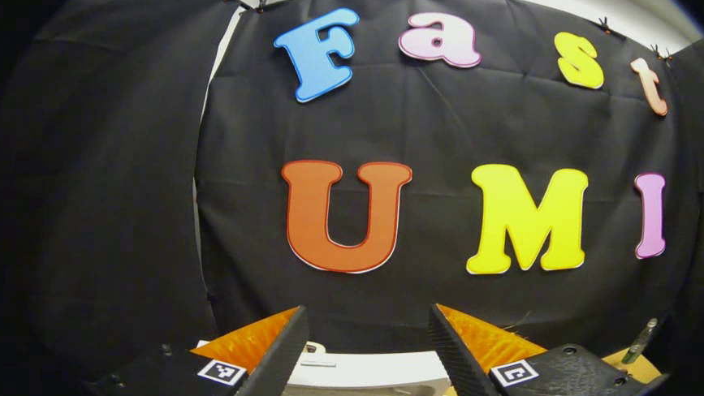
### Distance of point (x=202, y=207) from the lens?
24.2 inches

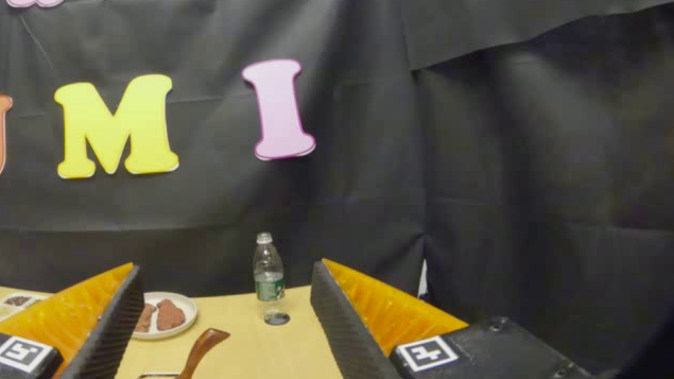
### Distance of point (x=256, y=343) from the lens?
23.5 inches

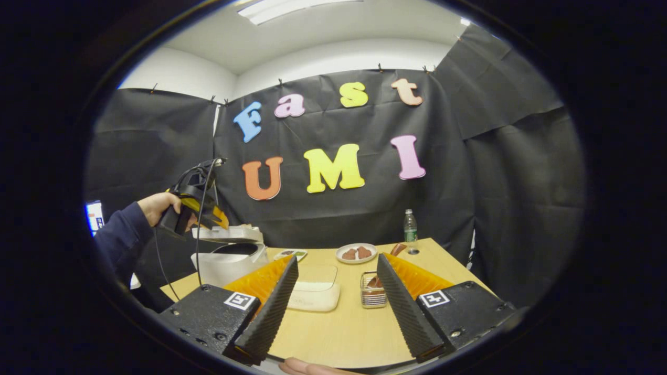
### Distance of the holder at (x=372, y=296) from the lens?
13.0 inches

